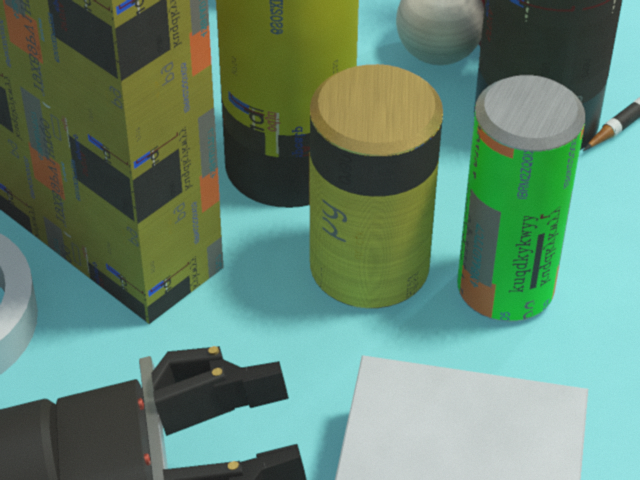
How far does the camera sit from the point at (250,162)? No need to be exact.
0.87 metres

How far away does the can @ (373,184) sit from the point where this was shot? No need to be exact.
0.77 metres

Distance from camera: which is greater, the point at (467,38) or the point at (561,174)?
the point at (467,38)

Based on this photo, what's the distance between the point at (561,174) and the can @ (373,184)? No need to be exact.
0.09 metres

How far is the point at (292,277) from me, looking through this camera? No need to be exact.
0.85 metres

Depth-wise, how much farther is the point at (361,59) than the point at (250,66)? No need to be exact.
0.16 metres

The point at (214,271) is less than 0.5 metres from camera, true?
no

